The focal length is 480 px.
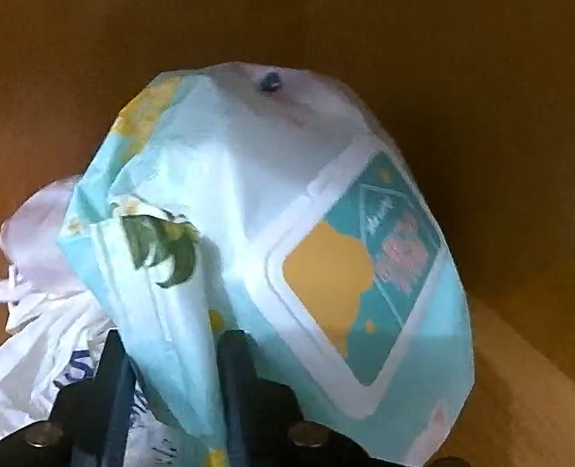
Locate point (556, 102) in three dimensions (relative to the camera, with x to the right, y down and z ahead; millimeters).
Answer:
(136, -61, 203)

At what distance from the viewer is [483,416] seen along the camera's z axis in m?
0.217

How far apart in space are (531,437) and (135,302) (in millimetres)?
210

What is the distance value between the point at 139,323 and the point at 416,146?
0.229 metres

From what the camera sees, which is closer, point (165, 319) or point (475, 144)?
point (165, 319)

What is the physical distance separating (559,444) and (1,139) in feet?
1.149

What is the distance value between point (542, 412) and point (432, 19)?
220mm

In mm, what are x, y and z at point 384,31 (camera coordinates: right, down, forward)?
(66, -125, 281)

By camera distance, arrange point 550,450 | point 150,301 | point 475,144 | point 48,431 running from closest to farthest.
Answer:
point 48,431, point 150,301, point 550,450, point 475,144

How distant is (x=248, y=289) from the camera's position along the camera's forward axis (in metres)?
0.122

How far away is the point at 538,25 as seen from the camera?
19.7 centimetres

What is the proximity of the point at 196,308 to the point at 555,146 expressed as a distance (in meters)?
0.197

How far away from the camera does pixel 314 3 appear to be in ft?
0.982

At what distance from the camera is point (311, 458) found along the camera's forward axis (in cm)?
7.9

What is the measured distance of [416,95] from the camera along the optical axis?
27.8 cm

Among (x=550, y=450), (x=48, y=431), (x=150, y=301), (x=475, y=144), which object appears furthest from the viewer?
(x=475, y=144)

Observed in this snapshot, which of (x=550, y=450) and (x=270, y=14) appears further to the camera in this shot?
(x=270, y=14)

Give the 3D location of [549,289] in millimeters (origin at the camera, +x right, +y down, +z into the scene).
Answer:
(145, 30, 232)

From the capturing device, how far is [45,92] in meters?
0.239

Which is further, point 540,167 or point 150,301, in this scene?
point 540,167

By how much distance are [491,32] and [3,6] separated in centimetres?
25.9

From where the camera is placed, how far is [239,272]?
0.400 ft

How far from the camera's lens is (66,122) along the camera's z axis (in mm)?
255
